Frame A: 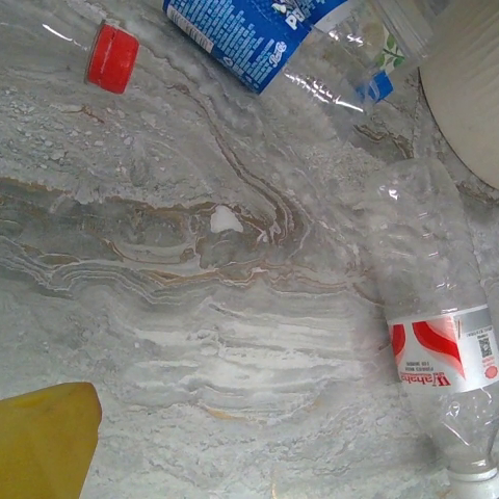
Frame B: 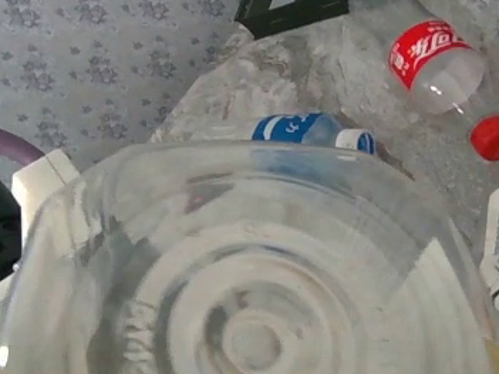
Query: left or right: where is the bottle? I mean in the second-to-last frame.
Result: Right
